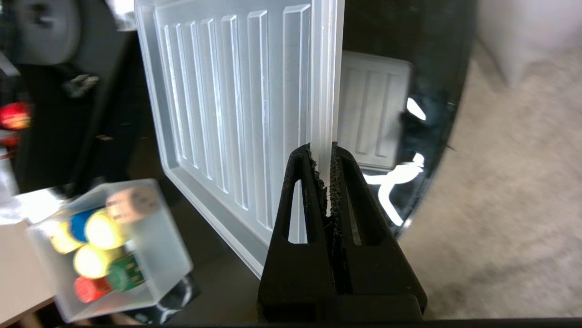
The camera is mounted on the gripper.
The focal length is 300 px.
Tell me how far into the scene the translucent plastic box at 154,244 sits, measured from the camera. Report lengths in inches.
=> The translucent plastic box at 154,244 sits about 17.3 in away.
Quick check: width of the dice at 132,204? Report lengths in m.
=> My estimate is 0.049 m.
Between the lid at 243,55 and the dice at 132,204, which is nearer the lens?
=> The nearer one is the lid.
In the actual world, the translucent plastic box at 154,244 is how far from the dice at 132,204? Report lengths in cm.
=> About 6.8 cm apart.
